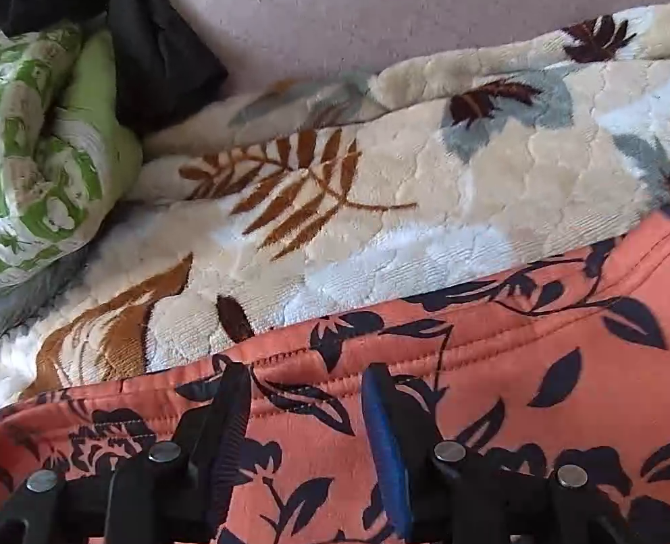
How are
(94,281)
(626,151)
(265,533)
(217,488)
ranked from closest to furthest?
(217,488)
(265,533)
(626,151)
(94,281)

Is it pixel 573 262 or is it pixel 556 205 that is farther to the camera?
pixel 556 205

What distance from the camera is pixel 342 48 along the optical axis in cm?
25.3

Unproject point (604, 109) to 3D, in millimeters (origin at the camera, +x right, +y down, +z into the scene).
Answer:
(156, -91, 188)

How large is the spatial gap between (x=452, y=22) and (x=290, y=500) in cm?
28.4

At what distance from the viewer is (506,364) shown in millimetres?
137

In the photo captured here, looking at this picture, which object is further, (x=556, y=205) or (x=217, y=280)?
(x=217, y=280)

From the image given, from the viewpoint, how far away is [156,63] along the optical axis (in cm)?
25.9

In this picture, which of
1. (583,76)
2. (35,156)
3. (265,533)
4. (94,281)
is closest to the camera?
(265,533)

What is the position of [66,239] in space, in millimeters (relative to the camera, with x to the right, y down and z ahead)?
(-184, -22, 243)

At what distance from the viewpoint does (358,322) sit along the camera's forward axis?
0.16 m

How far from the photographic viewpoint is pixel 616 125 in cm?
18.0

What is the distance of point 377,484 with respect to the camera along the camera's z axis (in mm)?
132

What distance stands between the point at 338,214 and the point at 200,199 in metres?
0.11

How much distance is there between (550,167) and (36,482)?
0.23 metres

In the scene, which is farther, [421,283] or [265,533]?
[421,283]

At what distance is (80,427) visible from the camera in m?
0.17

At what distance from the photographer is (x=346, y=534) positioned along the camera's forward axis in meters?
0.12

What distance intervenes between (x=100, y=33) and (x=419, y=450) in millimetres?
435

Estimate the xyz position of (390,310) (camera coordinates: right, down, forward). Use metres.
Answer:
(0.022, 0.015, 0.164)

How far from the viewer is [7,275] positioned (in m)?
0.25

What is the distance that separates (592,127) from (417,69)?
0.403ft

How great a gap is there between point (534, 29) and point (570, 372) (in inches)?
9.12
